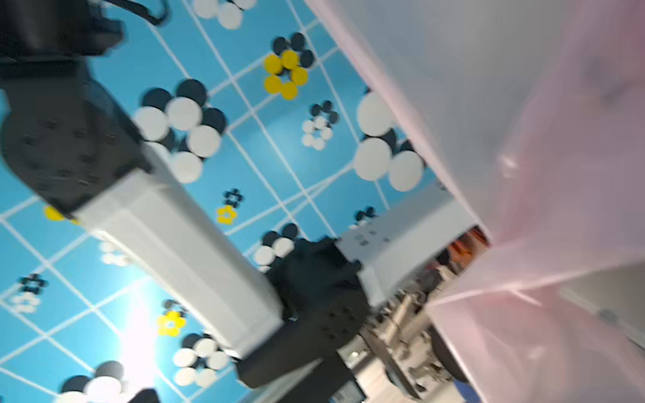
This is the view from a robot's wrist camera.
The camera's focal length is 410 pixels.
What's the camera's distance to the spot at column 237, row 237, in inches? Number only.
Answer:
28.9
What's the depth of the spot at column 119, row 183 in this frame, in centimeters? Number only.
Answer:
27.5
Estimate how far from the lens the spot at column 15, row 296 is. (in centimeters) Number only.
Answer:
67.5
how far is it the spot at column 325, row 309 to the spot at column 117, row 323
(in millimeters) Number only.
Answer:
528
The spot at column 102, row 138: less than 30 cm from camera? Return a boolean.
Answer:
True
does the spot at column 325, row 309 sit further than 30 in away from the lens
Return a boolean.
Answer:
False
